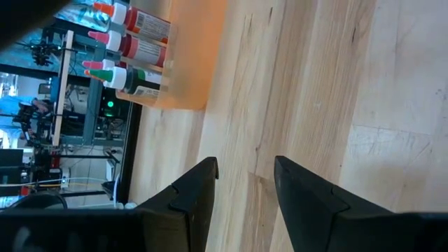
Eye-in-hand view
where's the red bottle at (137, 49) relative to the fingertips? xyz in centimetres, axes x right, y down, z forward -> (-14.3, -13.8, 23.0)
